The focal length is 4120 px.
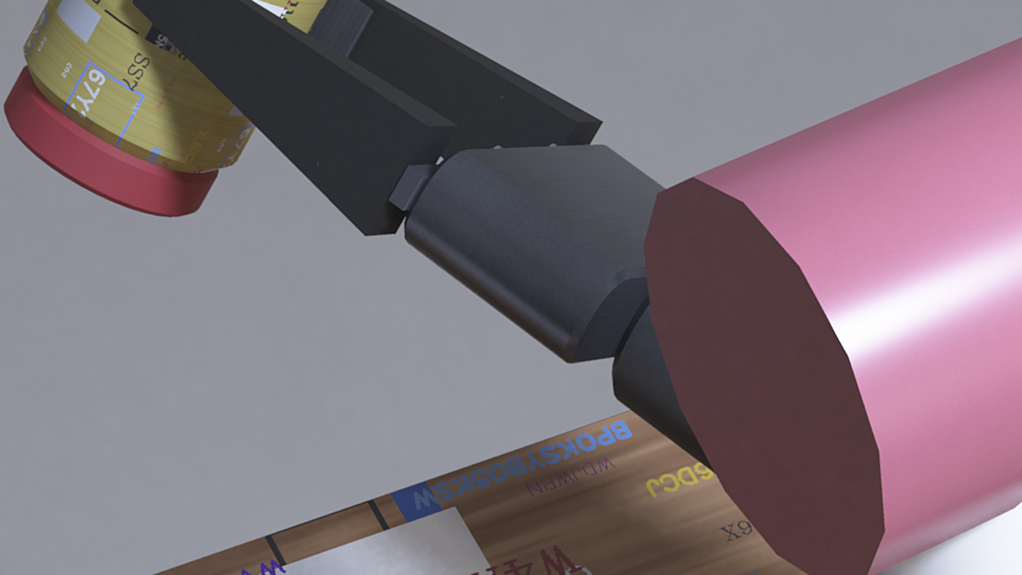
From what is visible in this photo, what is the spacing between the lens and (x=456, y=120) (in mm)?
1179

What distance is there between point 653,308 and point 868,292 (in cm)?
8.0

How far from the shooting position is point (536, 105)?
116.7 centimetres

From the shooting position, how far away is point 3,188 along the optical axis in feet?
7.845

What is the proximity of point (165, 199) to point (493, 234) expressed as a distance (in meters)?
0.133

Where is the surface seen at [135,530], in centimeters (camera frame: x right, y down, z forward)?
(-20.2, 13.0, 221.2)

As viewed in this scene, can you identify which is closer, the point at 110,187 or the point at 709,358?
the point at 709,358

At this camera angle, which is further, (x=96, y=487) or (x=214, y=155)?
(x=96, y=487)

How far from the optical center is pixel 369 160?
3.580 feet

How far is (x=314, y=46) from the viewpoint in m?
1.106

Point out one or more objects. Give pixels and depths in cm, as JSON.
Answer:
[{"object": "jar", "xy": [128, 105], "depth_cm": 114.9}]

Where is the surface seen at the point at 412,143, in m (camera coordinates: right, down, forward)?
(-0.026, -0.038, 1.084)

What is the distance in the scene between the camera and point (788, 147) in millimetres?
813

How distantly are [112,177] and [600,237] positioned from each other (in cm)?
15.7

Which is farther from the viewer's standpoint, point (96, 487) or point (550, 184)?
point (96, 487)

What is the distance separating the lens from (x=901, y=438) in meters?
0.784

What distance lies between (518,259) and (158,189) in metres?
0.140

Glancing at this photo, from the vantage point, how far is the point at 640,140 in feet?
7.932
